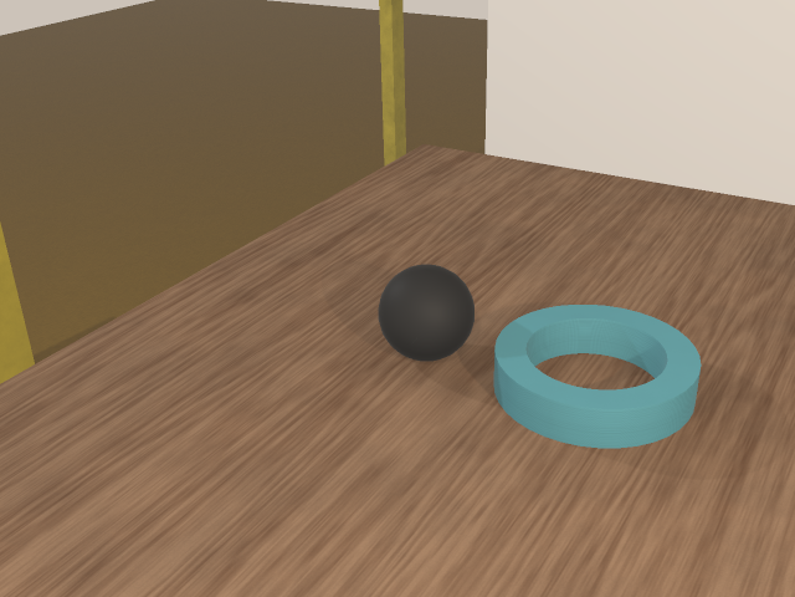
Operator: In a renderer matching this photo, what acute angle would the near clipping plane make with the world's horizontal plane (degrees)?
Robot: 62
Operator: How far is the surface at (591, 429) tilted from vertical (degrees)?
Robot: 0
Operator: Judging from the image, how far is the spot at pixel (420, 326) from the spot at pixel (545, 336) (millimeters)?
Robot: 77
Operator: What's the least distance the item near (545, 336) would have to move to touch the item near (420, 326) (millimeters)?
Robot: 17
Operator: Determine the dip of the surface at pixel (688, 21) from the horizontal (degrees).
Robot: 90
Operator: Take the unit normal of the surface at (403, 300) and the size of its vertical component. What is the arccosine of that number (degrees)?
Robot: 51
